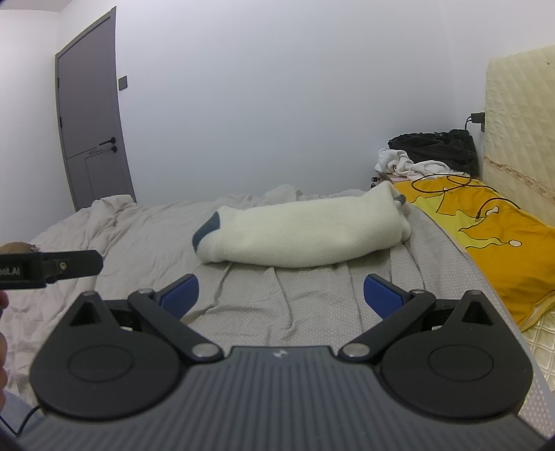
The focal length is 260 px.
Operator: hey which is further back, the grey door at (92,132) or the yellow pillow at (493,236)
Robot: I'd go with the grey door.
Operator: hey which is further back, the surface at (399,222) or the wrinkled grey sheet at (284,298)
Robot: I'd go with the surface at (399,222).
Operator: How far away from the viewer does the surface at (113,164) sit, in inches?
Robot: I'd say 64.6 in.
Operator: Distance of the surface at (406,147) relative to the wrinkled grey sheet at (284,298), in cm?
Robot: My estimate is 112.0 cm.
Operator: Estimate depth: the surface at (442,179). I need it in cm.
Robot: The surface at (442,179) sits about 86.5 cm away.
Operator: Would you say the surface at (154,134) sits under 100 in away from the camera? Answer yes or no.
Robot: Yes
